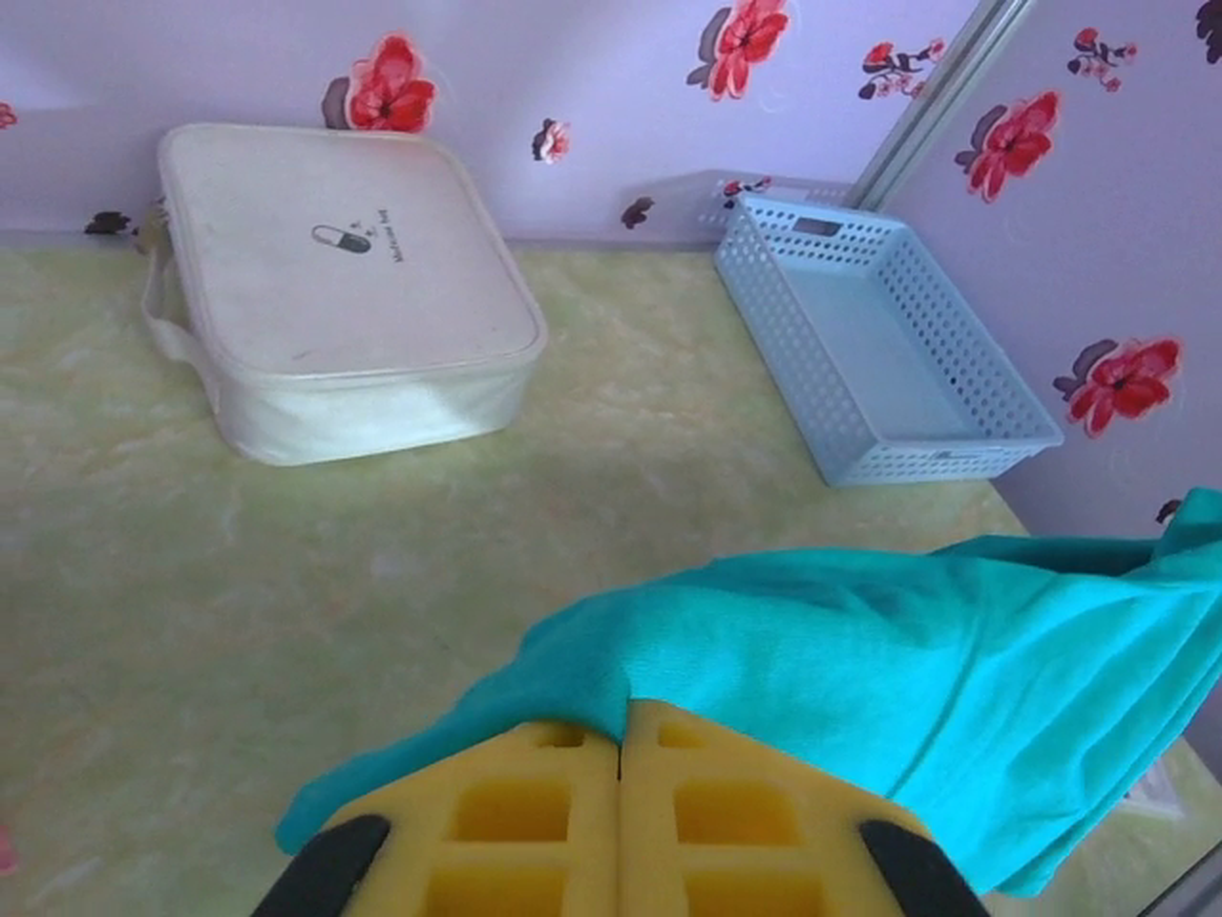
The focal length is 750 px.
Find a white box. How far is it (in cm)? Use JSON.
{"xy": [367, 319], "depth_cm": 49.1}
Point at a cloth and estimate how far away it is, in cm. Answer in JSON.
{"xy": [965, 734], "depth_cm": 16.4}
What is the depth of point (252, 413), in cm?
46.1
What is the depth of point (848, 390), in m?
0.653
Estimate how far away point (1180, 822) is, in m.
0.604
